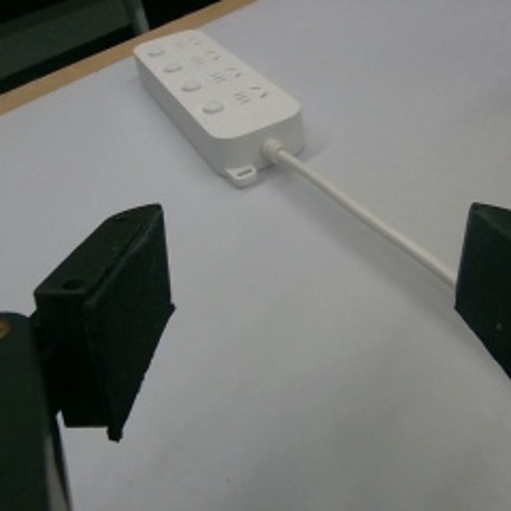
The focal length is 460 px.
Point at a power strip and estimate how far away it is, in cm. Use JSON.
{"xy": [231, 111], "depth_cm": 31.7}
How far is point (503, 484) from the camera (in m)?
0.163
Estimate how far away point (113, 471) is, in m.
0.182
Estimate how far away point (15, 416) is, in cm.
5.6
